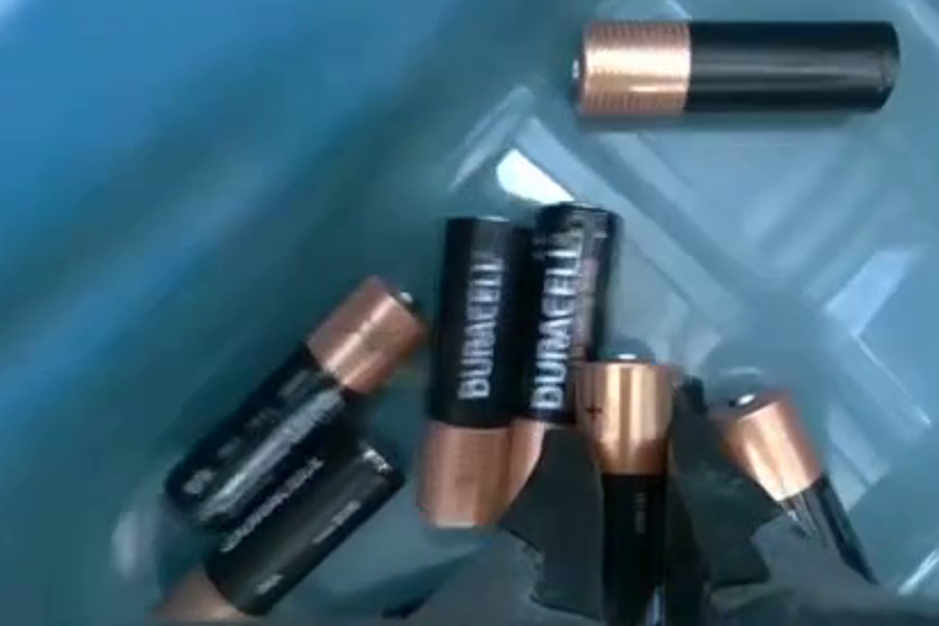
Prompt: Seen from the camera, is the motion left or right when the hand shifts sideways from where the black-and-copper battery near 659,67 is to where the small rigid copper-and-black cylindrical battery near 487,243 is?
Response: Left.

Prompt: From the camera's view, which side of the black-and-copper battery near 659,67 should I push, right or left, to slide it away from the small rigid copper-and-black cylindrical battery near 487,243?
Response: Left.

